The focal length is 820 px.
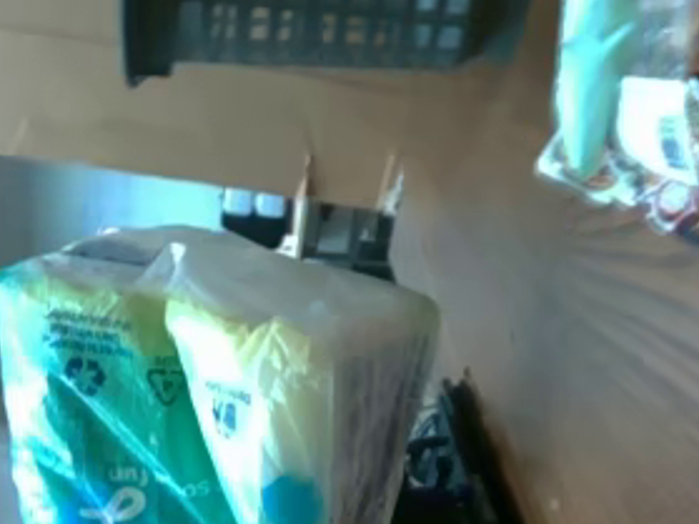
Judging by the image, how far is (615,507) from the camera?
379 millimetres

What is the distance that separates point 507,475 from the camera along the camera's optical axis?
0.527m

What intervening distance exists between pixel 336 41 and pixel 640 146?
12.19 inches

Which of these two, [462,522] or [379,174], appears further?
[379,174]

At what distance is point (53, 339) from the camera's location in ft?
0.314

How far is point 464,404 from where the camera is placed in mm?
636

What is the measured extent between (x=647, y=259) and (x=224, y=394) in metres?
0.332

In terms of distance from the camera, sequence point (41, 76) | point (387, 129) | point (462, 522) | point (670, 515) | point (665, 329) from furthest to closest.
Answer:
point (387, 129) → point (41, 76) → point (462, 522) → point (665, 329) → point (670, 515)

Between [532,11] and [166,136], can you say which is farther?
[166,136]

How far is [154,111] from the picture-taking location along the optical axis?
1.012 metres

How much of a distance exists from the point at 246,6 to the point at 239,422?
1.724 ft

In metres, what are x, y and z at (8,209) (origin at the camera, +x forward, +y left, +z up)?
(4.550, 1.943, 0.300)

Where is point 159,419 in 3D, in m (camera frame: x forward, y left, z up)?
(0.094, 0.022, -0.019)

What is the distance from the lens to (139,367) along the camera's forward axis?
95 millimetres

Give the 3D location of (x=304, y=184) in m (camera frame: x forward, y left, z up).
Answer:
(1.077, 0.061, 0.102)

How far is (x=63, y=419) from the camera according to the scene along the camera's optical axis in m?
0.097

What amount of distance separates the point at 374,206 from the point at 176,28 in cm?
56.7

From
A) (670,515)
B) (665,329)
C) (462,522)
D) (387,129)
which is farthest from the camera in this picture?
(387,129)

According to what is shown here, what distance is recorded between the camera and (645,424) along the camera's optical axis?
36.3cm

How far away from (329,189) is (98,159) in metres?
0.300

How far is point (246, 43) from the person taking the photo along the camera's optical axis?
58.6cm

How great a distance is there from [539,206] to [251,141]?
577mm

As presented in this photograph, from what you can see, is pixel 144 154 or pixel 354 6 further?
pixel 144 154
